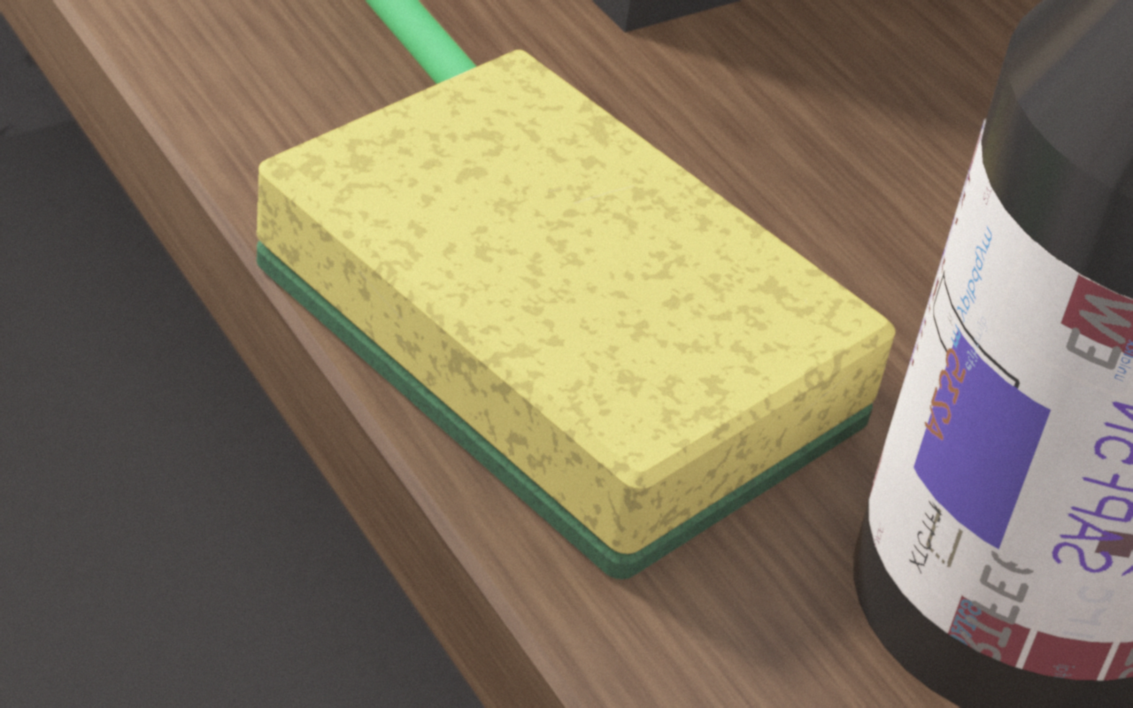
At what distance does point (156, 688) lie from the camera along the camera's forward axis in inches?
54.18

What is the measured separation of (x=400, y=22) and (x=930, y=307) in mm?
181

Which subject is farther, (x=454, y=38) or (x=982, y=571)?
(x=454, y=38)

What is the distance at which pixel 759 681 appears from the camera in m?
0.386

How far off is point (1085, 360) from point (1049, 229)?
21 millimetres

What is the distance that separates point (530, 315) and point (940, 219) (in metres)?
0.120

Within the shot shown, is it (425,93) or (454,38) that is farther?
(454,38)

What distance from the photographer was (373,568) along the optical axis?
4.816 ft

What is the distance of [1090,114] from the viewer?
12.45 inches

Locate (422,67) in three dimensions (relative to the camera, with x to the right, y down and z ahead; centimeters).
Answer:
(-3.2, -6.4, 50.2)

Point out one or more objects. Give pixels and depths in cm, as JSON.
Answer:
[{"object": "sponge", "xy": [571, 306], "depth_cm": 41.1}]

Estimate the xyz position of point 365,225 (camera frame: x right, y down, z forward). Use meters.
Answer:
(-0.038, -0.024, 0.421)

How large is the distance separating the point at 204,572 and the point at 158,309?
25.5cm

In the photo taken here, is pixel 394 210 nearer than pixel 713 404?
No

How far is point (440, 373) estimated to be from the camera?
41.3 cm

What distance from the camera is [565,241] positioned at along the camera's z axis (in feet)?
1.394

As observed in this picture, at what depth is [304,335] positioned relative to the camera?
43.8 cm

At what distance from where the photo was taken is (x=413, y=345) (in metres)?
0.416
